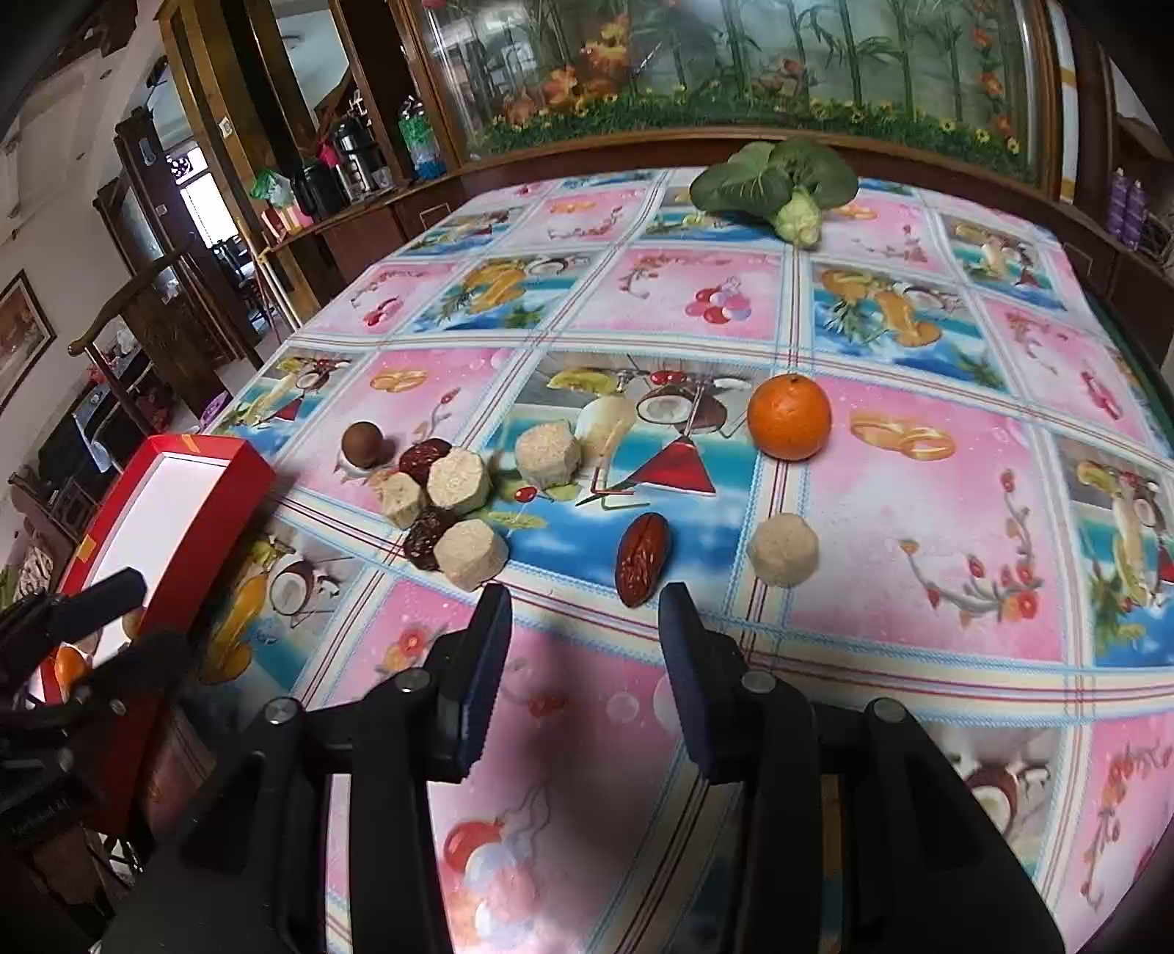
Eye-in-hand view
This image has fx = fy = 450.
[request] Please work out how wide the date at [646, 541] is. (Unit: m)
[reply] 0.015 m.
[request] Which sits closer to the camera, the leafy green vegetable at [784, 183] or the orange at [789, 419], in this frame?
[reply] The orange.
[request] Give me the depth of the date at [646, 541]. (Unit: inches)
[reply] 5.6 in.
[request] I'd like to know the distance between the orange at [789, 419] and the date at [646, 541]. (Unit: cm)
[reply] 6.8 cm.
